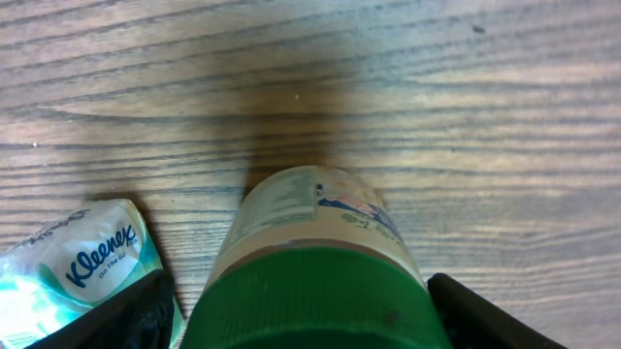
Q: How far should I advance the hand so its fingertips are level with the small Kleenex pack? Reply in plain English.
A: The remaining forward travel before the fingers are even with the small Kleenex pack is 0.5 inches.
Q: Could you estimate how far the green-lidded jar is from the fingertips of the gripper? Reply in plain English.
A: Measured at the fingertips, my distance to the green-lidded jar is 1.5 inches.
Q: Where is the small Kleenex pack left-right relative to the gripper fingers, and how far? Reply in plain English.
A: For the fingers to line up with the small Kleenex pack, the hand should shift 2.9 inches left.
